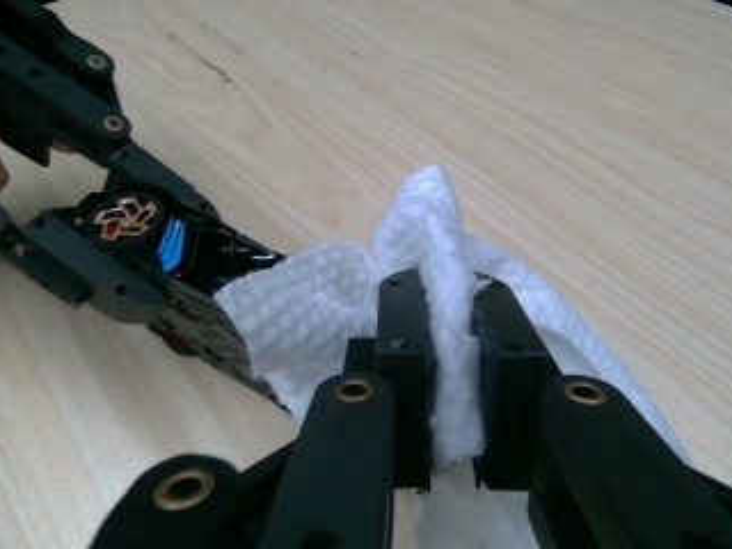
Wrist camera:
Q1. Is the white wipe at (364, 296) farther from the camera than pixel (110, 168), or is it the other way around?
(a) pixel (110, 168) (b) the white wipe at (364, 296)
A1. a

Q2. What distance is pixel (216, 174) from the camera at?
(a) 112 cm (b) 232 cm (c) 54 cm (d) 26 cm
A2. d

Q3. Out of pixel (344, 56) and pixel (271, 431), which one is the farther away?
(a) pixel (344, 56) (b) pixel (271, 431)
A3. a

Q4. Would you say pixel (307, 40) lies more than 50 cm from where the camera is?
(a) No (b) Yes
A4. a

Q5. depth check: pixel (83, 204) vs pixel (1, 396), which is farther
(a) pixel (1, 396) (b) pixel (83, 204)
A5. a

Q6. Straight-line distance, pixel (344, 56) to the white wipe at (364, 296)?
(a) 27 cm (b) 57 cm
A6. a

